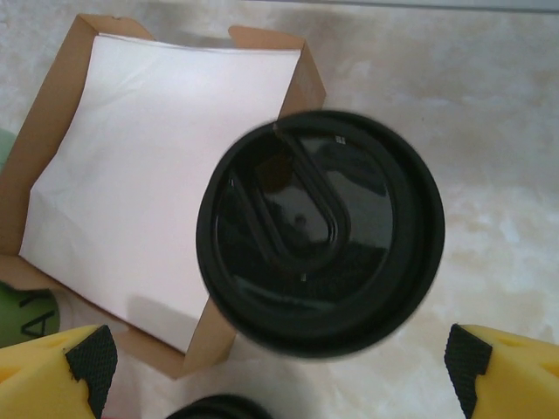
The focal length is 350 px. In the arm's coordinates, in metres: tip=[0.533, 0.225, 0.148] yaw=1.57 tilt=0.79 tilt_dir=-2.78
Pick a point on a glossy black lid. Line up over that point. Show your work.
Glossy black lid: pixel (320, 231)
Where the gripper would land: (295, 339)
Error right in the image ≈ 0.009 m
Error up in the image ≈ 0.033 m
Image right, in the arm's axes = (cos(yaw), sin(yaw)) = (cos(1.57), sin(1.57)) = (0.001, 1.000)
Image up, in the arm's axes = (-sin(yaw), cos(yaw)) = (-1.000, 0.001)
Move = error right · image right + error up · image up = 0.009 · (0.001, 1.000) + 0.033 · (-1.000, 0.001) = (-0.033, 0.009) m
Target = tip + move = (0.533, 0.225) + (-0.033, 0.009) = (0.500, 0.234) m
Length of the move = √((-0.033)² + 0.009²) = 0.034 m
Lined up before the move (within 0.02 m)? 0.034 ≥ 0.02, so no
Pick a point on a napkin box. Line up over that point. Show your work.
Napkin box: pixel (45, 170)
Where the gripper would land: (295, 339)
Error right in the image ≈ -0.239 m
Error up in the image ≈ 0.122 m
Image right, in the arm's axes = (cos(yaw), sin(yaw)) = (cos(1.57), sin(1.57)) = (0.001, 1.000)
Image up, in the arm's axes = (-sin(yaw), cos(yaw)) = (-1.000, 0.001)
Move = error right · image right + error up · image up = -0.239 · (0.001, 1.000) + 0.122 · (-1.000, 0.001) = (-0.122, -0.239) m
Target = tip + move = (0.533, 0.225) + (-0.122, -0.239) = (0.411, -0.014) m
Length of the move = √((-0.122)² + (-0.239)²) = 0.268 m
Lined up before the move (within 0.02 m)? 0.268 ≥ 0.02, so no
